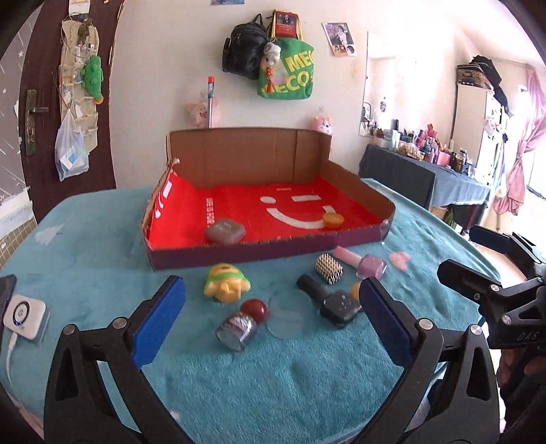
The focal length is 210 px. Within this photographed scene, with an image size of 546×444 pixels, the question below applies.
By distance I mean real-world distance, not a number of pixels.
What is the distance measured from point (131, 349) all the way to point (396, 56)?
79.29 inches

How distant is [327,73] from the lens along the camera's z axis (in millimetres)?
1127

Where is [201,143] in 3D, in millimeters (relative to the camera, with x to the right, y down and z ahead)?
(-147, -156, 407)

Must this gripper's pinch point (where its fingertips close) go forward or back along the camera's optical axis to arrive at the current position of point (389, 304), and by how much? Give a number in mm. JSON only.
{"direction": "back", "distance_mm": 56}

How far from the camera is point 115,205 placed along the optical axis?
14.59 inches

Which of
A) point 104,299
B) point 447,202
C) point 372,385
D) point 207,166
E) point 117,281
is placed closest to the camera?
point 372,385

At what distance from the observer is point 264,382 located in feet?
0.437

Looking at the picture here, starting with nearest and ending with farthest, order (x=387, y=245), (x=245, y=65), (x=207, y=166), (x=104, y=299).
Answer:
1. (x=104, y=299)
2. (x=387, y=245)
3. (x=207, y=166)
4. (x=245, y=65)

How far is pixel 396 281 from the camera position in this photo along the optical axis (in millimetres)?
242

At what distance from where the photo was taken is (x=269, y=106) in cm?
118.0

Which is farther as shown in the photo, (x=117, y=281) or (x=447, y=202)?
(x=447, y=202)

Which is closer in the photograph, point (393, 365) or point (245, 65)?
point (393, 365)

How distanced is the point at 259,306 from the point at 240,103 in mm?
1243

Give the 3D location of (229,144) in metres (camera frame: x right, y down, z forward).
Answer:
(-0.089, -0.157, 0.427)

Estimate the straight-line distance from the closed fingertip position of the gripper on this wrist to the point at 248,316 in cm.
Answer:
6.7

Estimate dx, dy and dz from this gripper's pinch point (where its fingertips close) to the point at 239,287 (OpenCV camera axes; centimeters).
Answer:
(-3.0, 3.2, 6.3)

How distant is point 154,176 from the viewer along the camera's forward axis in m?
1.242

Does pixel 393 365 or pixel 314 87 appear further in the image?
pixel 314 87

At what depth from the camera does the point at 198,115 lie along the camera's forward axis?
3.426 ft

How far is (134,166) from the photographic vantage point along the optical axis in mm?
1170

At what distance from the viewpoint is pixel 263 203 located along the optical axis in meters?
0.408

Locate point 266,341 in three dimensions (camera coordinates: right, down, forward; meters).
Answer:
(-0.004, 0.113, 0.170)

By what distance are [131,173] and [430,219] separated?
1580 millimetres

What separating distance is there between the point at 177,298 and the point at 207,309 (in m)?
0.114

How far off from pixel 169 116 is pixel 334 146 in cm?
113.2

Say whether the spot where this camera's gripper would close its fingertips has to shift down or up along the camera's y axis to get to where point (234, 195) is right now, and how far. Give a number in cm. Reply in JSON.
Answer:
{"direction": "up", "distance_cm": 8.0}

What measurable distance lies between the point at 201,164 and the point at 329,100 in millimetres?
1178
